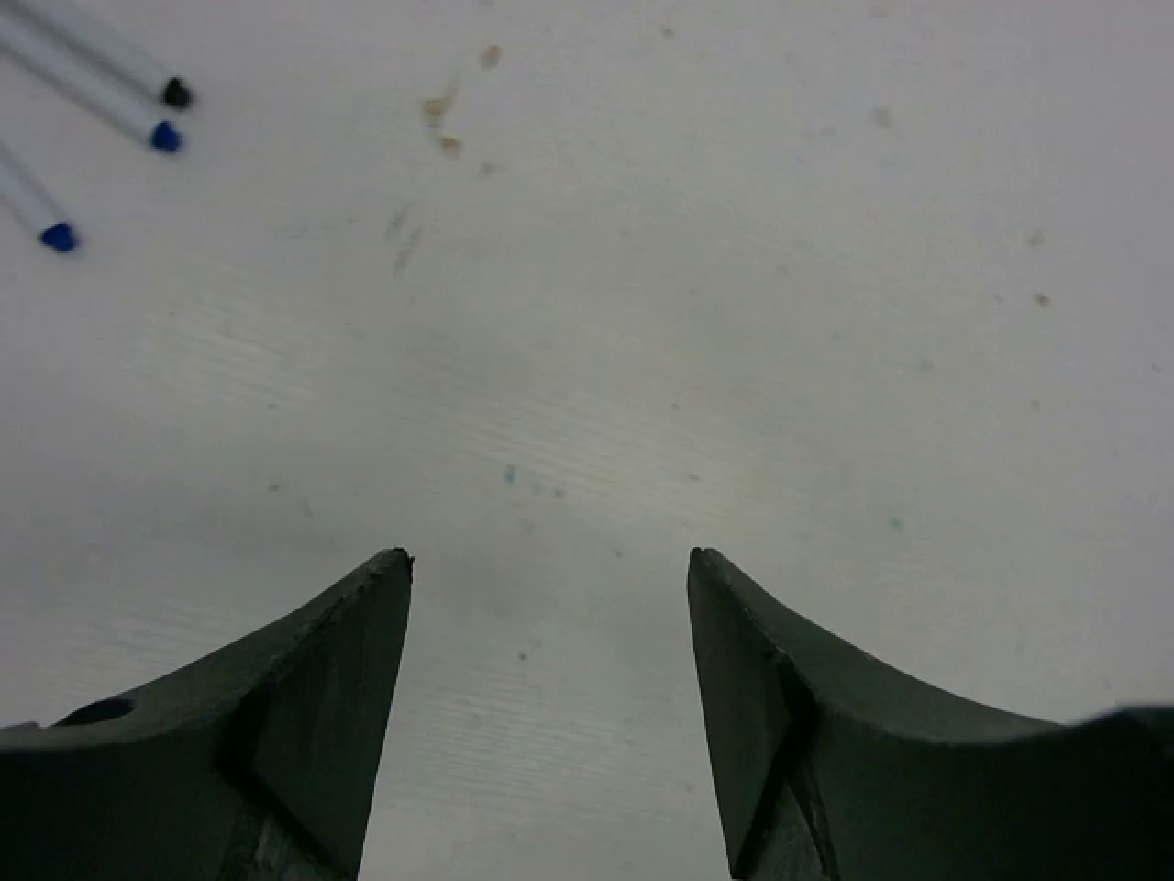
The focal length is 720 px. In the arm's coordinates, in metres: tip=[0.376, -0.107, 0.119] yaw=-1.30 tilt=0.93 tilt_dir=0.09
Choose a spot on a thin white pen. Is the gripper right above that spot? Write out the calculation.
Thin white pen: pixel (46, 230)
Spot straight below the gripper: (500, 535)
Gap right in the picture ~ -0.143 m
Gap up in the picture ~ 0.096 m
Picture right, in the arm's axes = (cos(yaw), sin(yaw)) = (cos(-1.30), sin(-1.30)) = (0.267, -0.964)
Picture up, in the arm's axes = (-sin(yaw), cos(yaw)) = (0.964, 0.267)
Move = gap right * picture right + gap up * picture up = -0.143 * (0.267, -0.964) + 0.096 * (0.964, 0.267) = (0.054, 0.163) m
Target = tip + move = (0.376, -0.107) + (0.054, 0.163) = (0.430, 0.056) m
Distance to move = sqrt(0.054**2 + 0.163**2) = 0.172 m
Lined up (within 0.02 m)? 0.172 >= 0.02, so no
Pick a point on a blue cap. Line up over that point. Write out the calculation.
Blue cap: pixel (166, 138)
Spot straight below the gripper: (500, 535)
Gap right in the picture ~ -0.110 m
Gap up in the picture ~ 0.129 m
Picture right, in the arm's axes = (cos(yaw), sin(yaw)) = (cos(-1.30), sin(-1.30)) = (0.267, -0.964)
Picture up, in the arm's axes = (-sin(yaw), cos(yaw)) = (0.964, 0.267)
Move = gap right * picture right + gap up * picture up = -0.110 * (0.267, -0.964) + 0.129 * (0.964, 0.267) = (0.095, 0.140) m
Target = tip + move = (0.376, -0.107) + (0.095, 0.140) = (0.471, 0.033) m
Distance to move = sqrt(0.095**2 + 0.140**2) = 0.169 m
Already lined up (within 0.02 m)? 0.169 >= 0.02, so no
